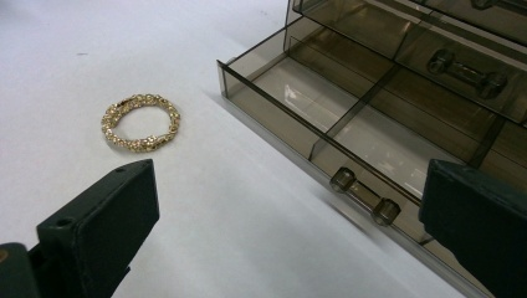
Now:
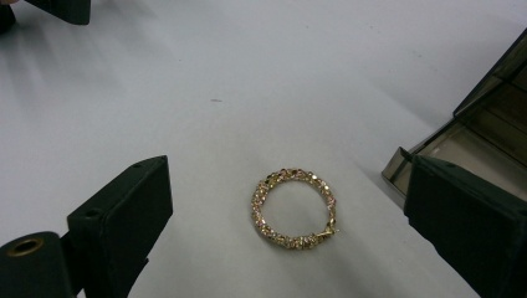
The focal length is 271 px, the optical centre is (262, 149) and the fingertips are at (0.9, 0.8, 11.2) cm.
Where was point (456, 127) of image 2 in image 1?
[284, 59]
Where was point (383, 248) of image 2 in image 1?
[215, 144]
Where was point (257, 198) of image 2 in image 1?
[111, 120]
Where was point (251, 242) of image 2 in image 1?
[103, 153]
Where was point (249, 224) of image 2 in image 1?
[102, 140]
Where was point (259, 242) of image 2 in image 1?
[109, 152]
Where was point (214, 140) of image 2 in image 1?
[77, 84]
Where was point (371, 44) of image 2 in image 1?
[227, 7]
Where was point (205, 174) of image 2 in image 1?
[65, 109]
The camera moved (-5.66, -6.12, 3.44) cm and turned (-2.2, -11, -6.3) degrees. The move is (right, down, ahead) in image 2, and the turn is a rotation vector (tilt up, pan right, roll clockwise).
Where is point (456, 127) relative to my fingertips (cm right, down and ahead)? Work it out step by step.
In image 1: (284, 59)
Lens distortion: small
Without the rotation = (284, 59) rotated by (2.2, 11, 6.3) degrees = (350, 50)
Shift in x = 350 - 456 = -106 px
Pixels from centre = 350 - 262 = 88 px
Depth = (focal length × move right - pixels from centre × move ahead) / shift = (271 × (-5.66) - 88 × 3.44) / (-106) = (-1533.86 - 302.72) / (-106) = -1836.58 / (-106) = 17.3 cm
Right of the camera ≈ 12.6 cm
Down from the camera ≈ -1.5 cm
From the fingertips = (right, down, depth) - fingertips = (12.6, -1.5, 17.3) - (0.9, 0.8, 11.2) = (11.7, -2.3, 6.1) cm
Between the fingers? no
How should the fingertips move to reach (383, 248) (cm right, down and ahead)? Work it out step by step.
In image 1: (215, 144)
Lens distortion: small
Without the rotation = (215, 144) rotated by (2.2, 11, 6.3) degrees = (269, 131)
Shift in y = 131 - 248 = -117 px
Pixels from centre = 131 - 149 = -18 px
Depth = (focal length × move down - pixels from centre × move ahead) / shift = (271 × (-6.12) - (-18) × 3.44) / (-117) = (-1658.52 - (-61.92)) / (-117) = -1596.6 / (-117) = 13.6 cm
Right of the camera = (x - centre x) × depth / focal length = (383 - 262) × 13.6 / 271 = 6.1 cm
Down from the camera = (y - centre y) × depth / focal length = (248 - 149) × 13.6 / 271 = 5.0 cm
From the fingertips = (right, down, depth) - fingertips = (6.1, 5.0, 13.6) - (0.9, 0.8, 11.2) = (5.2, 4.2, 2.4) cm
Between the fingers? no
